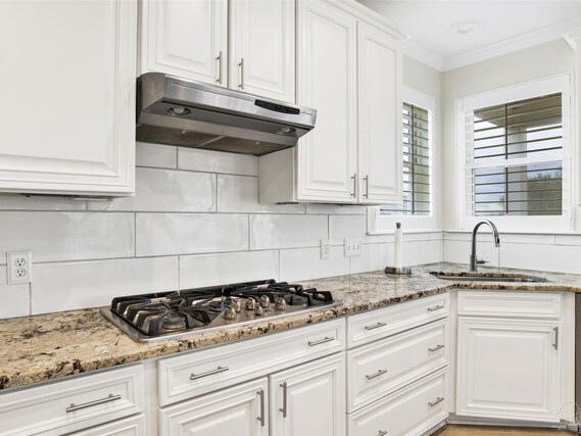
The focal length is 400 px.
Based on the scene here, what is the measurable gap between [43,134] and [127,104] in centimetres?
30

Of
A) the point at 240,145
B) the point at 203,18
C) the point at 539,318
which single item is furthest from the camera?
the point at 539,318

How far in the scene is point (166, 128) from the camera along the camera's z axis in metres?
1.58

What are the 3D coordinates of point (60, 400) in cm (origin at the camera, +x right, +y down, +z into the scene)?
(-60, 48, 104)

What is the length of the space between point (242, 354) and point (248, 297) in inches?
14.1

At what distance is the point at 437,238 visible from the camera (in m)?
3.43

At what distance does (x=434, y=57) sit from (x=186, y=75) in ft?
8.36

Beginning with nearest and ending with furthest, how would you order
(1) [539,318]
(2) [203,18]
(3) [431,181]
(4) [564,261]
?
1. (2) [203,18]
2. (1) [539,318]
3. (4) [564,261]
4. (3) [431,181]

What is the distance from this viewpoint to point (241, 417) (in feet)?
4.56

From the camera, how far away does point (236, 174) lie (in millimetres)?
2096

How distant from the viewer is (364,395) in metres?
1.83

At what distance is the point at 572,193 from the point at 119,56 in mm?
2934

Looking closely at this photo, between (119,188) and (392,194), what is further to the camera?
(392,194)

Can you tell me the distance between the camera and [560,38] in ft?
9.38

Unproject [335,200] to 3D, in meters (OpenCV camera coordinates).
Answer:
(0.24, -0.09, 2.14)

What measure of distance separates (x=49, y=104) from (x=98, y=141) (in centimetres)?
18

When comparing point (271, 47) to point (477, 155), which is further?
point (477, 155)

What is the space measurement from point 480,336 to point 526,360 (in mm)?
282

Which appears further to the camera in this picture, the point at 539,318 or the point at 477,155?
the point at 477,155

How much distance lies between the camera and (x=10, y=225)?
147cm

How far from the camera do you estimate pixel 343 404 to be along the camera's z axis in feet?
5.70

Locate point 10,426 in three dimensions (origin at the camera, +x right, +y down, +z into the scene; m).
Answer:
(-0.69, 0.51, 0.98)

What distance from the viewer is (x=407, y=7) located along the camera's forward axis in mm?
2597
